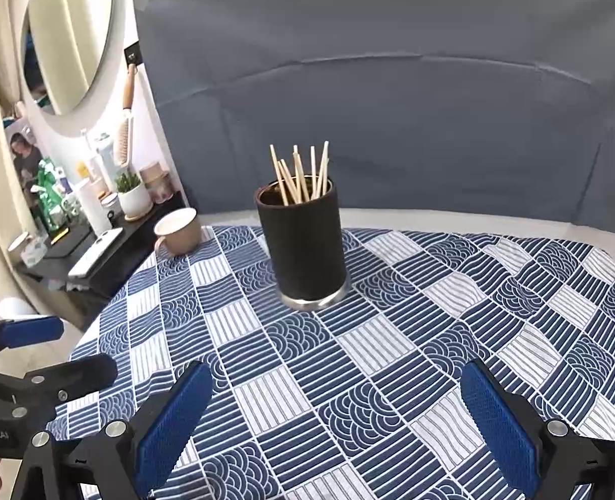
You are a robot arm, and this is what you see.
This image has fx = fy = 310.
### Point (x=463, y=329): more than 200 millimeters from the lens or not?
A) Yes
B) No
A

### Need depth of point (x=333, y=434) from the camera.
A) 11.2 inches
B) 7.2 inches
A

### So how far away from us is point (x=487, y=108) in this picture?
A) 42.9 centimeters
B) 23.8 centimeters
A

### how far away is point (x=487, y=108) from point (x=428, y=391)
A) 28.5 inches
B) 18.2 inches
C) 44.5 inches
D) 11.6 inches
B

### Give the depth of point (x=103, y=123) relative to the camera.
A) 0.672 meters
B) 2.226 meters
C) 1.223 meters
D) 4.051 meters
A

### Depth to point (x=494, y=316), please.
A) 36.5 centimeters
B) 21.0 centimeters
A

